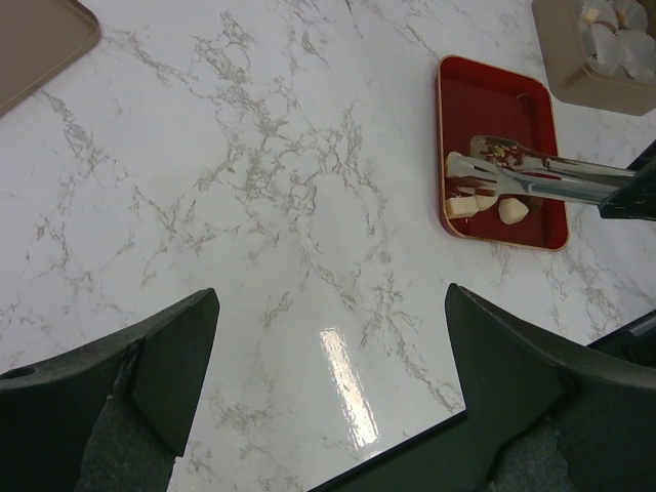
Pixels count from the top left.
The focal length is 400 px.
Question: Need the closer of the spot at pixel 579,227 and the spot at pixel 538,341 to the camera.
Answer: The spot at pixel 538,341.

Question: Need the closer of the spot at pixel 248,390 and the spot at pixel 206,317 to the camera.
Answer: The spot at pixel 206,317.

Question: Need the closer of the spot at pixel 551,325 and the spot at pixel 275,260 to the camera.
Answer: The spot at pixel 275,260.

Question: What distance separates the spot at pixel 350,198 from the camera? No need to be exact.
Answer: 420 mm.

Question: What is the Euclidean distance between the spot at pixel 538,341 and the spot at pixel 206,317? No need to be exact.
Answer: 100 mm.

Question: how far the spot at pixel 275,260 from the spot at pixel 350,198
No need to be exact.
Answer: 105 mm.

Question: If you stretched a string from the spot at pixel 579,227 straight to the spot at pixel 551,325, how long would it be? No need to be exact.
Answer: 140 mm.

